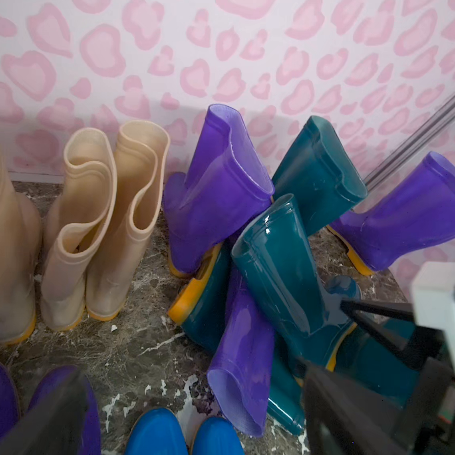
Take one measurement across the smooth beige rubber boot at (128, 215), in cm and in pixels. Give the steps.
Actual span ≈ 28.3 cm
Endpoints: (105, 320), (150, 122)
Apparent span = sqrt((150 - 105)^2 + (320 - 122)^2) = 203 px
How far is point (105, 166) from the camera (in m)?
0.27
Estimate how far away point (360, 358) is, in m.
0.42
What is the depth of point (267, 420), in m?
0.43
